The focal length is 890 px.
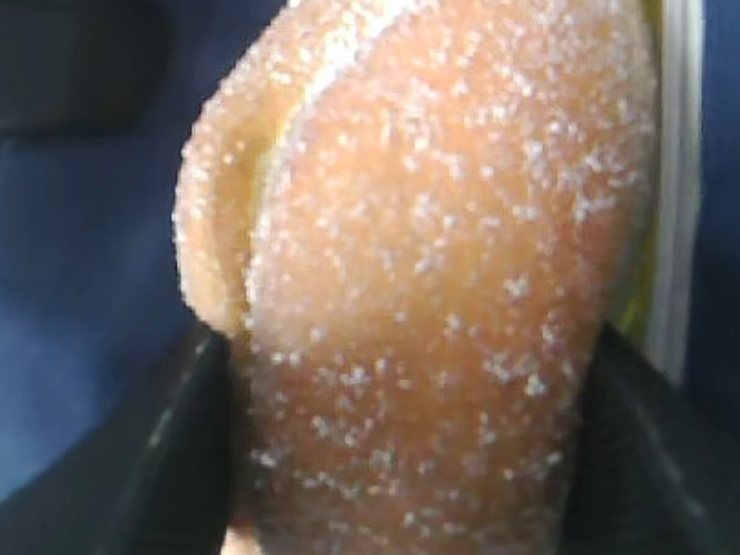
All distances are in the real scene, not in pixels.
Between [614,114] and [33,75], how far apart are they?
0.091 m

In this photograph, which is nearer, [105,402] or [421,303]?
[421,303]

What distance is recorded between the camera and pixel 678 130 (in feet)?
0.354

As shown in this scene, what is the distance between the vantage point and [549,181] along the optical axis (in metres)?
0.095

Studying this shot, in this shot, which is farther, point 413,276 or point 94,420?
point 94,420

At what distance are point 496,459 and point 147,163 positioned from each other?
0.086m

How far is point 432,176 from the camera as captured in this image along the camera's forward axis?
93 millimetres

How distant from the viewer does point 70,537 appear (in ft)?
0.244

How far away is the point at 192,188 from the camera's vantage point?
0.108 m

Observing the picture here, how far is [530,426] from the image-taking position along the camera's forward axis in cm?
10.0

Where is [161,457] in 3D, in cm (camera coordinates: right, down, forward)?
(-1.9, 1.7, 8.7)

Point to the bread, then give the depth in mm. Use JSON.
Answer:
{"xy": [419, 261], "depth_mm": 93}

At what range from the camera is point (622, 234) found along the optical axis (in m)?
0.100

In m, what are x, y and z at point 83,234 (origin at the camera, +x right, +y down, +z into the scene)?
(-0.047, -0.007, 0.151)

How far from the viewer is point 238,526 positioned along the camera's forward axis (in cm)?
11.4

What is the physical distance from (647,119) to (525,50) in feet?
0.059

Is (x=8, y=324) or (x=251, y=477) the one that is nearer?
(x=251, y=477)
